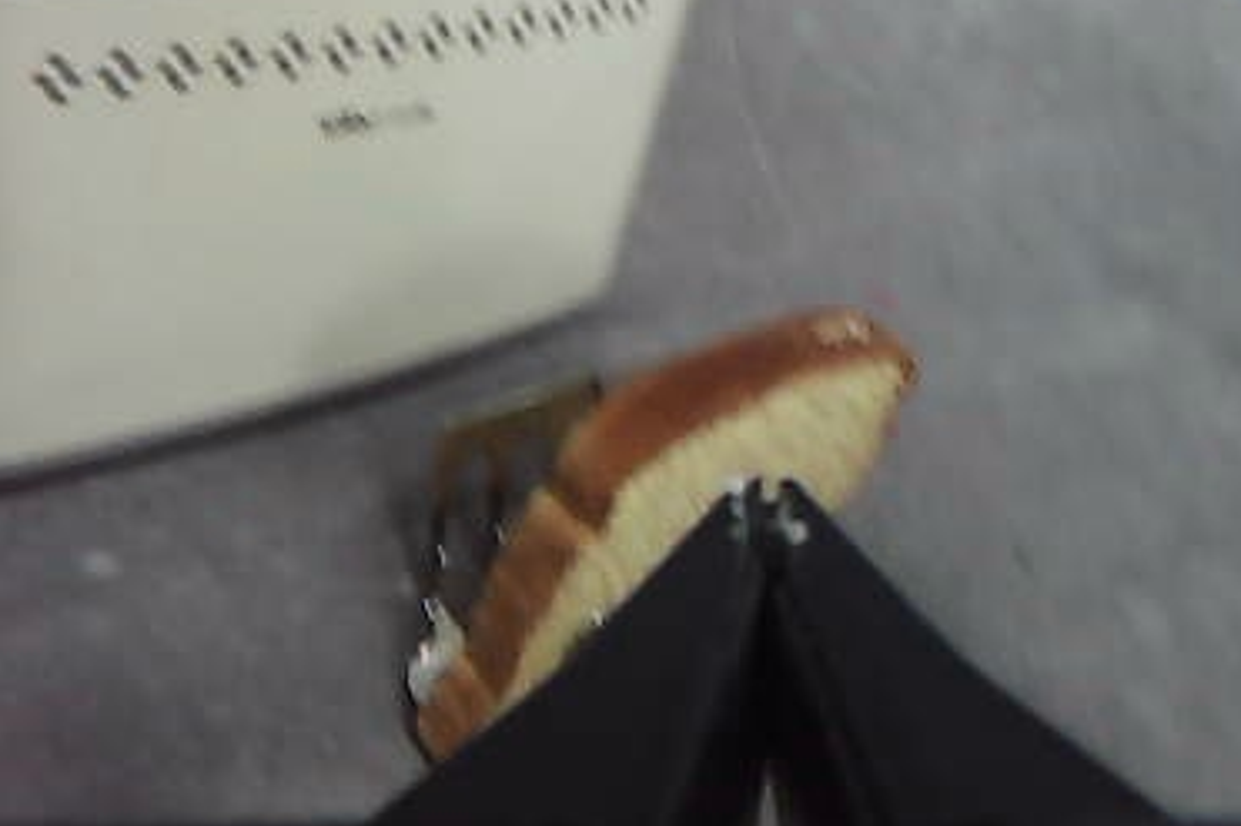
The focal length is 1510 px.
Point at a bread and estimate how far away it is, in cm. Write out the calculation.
Pixel: (794, 399)
Edge pixels: (472, 609), (895, 340)
Size in pixels = sqrt((895 - 472)**2 + (609 - 340)**2) = 501 px
True size ~ 12.1 cm
Distance = focal length * true size / size in pixels = 1510 * 12.1 / 501 = 36.5 cm
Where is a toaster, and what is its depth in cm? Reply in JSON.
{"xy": [209, 41], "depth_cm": 36.0}
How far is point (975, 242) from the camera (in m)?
0.670
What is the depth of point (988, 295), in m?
0.641
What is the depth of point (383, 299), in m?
0.456
